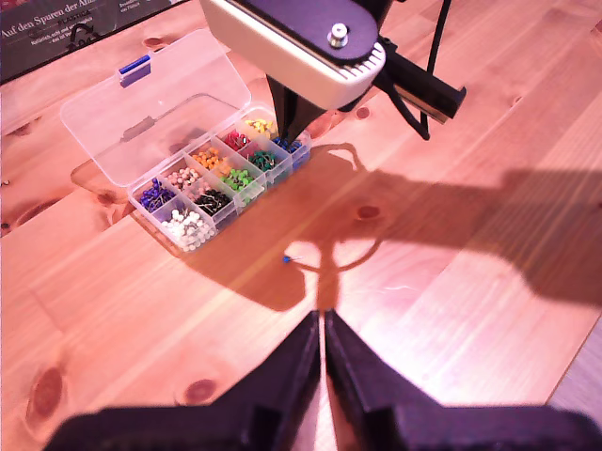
(1) Let me know the depth of the point at x=447, y=227. Answer in a sentence.
Solution: The estimated depth of the point at x=447, y=227 from the camera is 29.4 cm.
(2) is the point at x=576, y=185 behind the point at x=476, y=64 depth-wise
(Y/N)
Solution: N
(3) How far back from the lens is the point at x=465, y=187? Answer in a sentence.
Solution: The depth at the point at x=465, y=187 is 31.4 cm.
(4) Under 60 cm from the camera, the point at x=121, y=58? (Y/N)
Solution: Y
(5) Report the point-to-point distance between the point at x=576, y=185 and the point at x=476, y=64. Answer in a sentence.
Solution: The Euclidean distance from the point at x=576, y=185 to the point at x=476, y=64 measures 14.9 cm.
(6) Can you tell how far the point at x=266, y=281 is from the camera? Answer in a sentence.
Solution: Looking through the camera, the point at x=266, y=281 is about 27.3 cm away.
